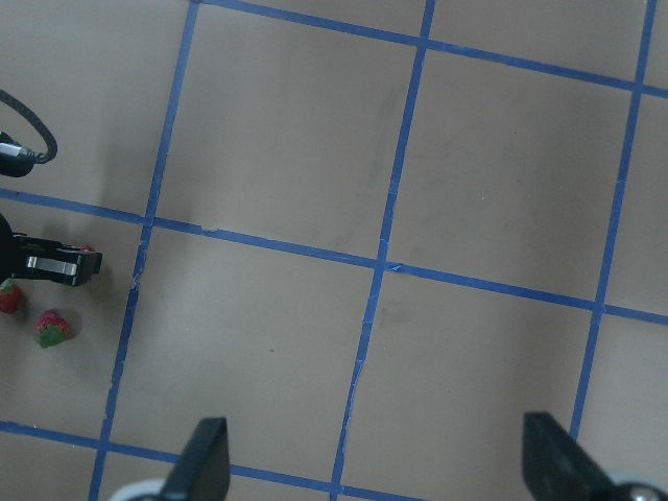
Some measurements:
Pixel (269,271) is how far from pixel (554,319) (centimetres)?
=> Estimated: 30.4 cm.
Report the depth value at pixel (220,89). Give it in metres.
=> 0.503 m.
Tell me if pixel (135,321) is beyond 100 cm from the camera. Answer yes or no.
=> No.
